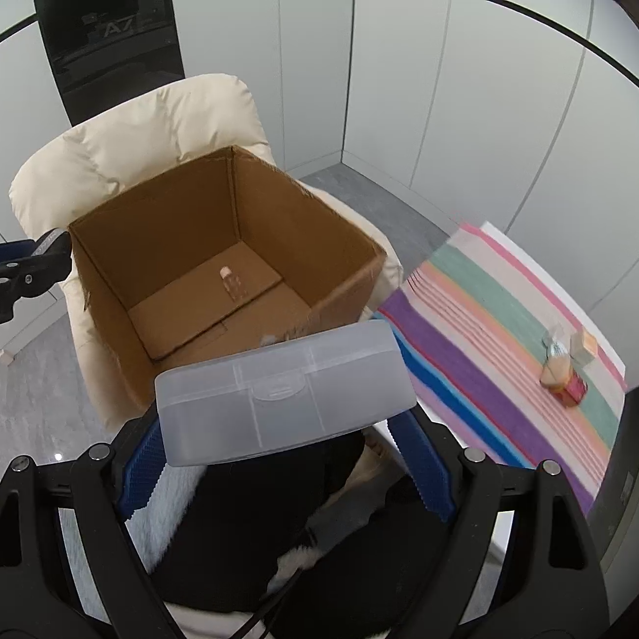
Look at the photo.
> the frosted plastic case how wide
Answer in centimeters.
3.0 centimetres.
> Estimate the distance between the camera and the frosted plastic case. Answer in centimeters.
8.4 centimetres.
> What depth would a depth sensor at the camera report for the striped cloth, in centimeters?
44.5 centimetres.
